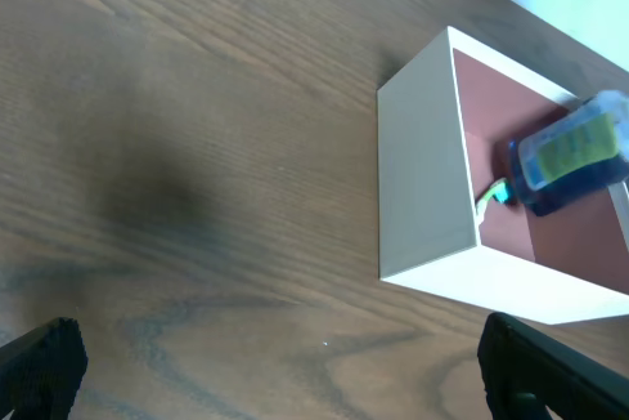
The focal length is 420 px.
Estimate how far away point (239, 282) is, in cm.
26.9
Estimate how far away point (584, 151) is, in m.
0.352
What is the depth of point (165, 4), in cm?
33.4
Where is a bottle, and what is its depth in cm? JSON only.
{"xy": [605, 144], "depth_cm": 34.0}
